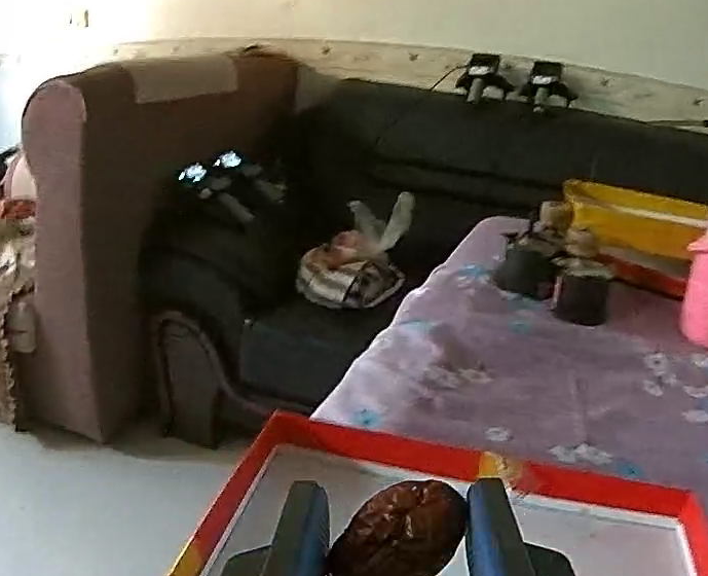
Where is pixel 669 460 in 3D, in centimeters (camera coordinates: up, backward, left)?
(-12.3, -40.7, -22.8)

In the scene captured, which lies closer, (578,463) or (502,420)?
(578,463)

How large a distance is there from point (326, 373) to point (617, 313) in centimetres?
80.4

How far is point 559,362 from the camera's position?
53.0 cm

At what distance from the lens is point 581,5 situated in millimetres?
1706

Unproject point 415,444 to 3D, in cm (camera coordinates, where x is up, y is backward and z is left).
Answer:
(-9.1, -36.0, -3.5)

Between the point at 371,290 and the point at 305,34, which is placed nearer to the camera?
the point at 371,290

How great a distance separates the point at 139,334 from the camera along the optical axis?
1529 millimetres

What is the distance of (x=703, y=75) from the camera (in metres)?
1.64

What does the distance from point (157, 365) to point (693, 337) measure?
1.32 m

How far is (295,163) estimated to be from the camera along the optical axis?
6.253ft

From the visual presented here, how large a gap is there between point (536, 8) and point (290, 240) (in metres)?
1.04

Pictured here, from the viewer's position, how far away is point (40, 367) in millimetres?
1473

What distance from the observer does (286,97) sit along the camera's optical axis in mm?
1974

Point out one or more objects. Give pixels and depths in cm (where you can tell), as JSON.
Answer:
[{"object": "yellow box", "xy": [642, 211]}, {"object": "red-rimmed white tray", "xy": [699, 555], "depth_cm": 29.1}, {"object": "wrinkled dark red date", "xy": [396, 552], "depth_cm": 10.9}, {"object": "sofa", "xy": [241, 257], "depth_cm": 144.7}]

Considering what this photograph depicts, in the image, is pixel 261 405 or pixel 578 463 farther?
pixel 261 405

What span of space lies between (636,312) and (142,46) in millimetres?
2164

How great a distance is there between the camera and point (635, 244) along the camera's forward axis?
0.66 m
